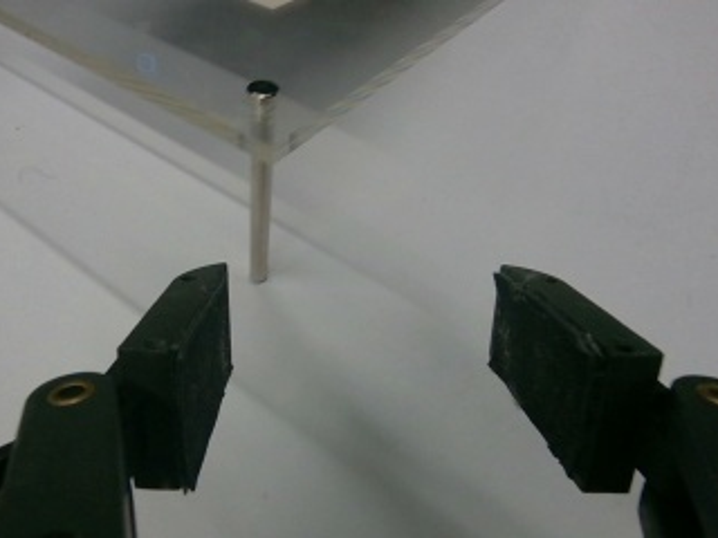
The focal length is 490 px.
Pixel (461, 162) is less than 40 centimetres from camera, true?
Yes.
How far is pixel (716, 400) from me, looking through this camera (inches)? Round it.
3 inches.
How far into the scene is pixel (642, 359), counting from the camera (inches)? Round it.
3 inches.
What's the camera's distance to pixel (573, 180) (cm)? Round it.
20 centimetres.
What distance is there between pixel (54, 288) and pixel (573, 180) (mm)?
197 millimetres.
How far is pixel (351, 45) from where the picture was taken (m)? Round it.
0.24 metres.
